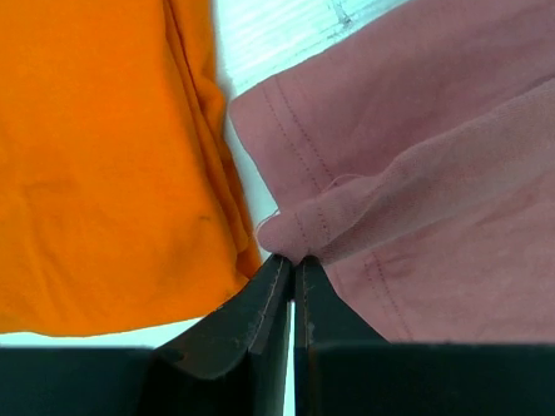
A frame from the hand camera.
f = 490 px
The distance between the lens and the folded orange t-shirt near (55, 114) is 21.0 cm.
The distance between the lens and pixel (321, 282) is 11.5 cm.
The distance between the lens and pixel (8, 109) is 21.5 cm.
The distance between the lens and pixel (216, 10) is 20.0 cm.
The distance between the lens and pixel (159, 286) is 22.1 cm.
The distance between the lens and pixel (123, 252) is 22.1 cm.
